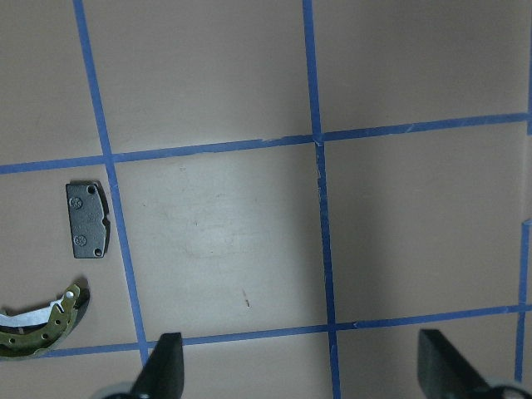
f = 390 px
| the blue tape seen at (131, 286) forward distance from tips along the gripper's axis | 12.0 inches |
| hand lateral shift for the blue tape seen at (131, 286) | Left 7.2 inches |
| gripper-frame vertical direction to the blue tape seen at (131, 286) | Down |
